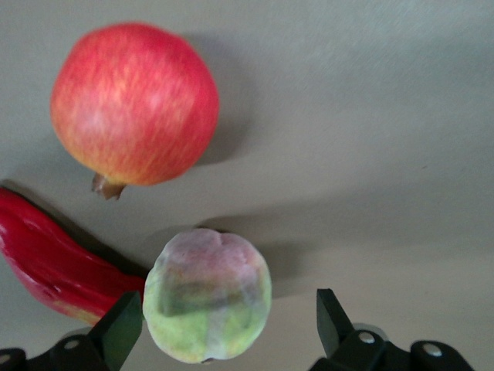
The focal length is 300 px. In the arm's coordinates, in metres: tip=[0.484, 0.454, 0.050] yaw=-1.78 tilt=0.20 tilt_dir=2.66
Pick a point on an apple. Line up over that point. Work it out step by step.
Apple: pixel (206, 293)
Spot straight below the gripper: (229, 295)
Error right in the picture ≈ -0.011 m
Error up in the picture ≈ 0.011 m
Picture right, in the arm's axes = (cos(yaw), sin(yaw)) = (cos(-1.78), sin(-1.78)) = (-0.208, -0.978)
Picture up, in the arm's axes = (-sin(yaw), cos(yaw)) = (0.978, -0.208)
Move = error right * picture right + error up * picture up = -0.011 * (-0.208, -0.978) + 0.011 * (0.978, -0.208) = (0.013, 0.008) m
New position = tip + move = (0.484, 0.454) + (0.013, 0.008) = (0.497, 0.462) m
Distance to move = sqrt(0.013^2 + 0.008^2) = 0.015 m
Lined up before moving (within 0.02 m)? 0.015 < 0.02, so yes
